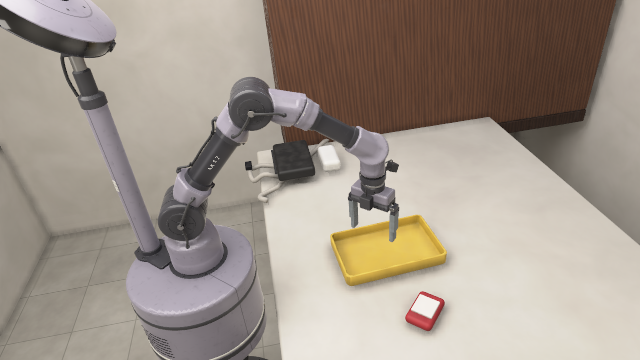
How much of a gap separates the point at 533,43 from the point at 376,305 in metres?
1.517

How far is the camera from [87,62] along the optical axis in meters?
2.387

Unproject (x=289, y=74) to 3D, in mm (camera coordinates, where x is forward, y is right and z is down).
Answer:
(1950, -134, -465)

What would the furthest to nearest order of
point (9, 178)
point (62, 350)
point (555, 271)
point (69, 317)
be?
point (9, 178), point (69, 317), point (62, 350), point (555, 271)

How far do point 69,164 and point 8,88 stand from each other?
0.523m

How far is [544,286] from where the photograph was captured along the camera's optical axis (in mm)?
1332

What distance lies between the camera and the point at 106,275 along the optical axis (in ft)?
8.480

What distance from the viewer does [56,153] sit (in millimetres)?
2631

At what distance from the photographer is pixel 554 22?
2041 mm

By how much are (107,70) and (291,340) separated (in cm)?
191.9

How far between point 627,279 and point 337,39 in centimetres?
136.6

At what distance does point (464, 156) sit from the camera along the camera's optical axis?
1.967 m

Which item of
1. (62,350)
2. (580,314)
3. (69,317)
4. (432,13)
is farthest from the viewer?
(69,317)

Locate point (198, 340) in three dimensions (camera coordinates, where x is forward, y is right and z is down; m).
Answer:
(1.123, -0.308, 0.407)

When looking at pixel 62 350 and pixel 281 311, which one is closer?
pixel 281 311

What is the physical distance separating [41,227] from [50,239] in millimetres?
111

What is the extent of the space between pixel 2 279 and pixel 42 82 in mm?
1079

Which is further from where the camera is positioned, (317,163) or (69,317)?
(69,317)

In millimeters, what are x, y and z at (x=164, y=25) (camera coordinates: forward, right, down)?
(2356, -828, -822)

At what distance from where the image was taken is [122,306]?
2377mm

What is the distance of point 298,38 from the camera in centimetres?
187.2

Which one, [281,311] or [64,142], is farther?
[64,142]

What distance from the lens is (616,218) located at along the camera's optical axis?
2334 millimetres
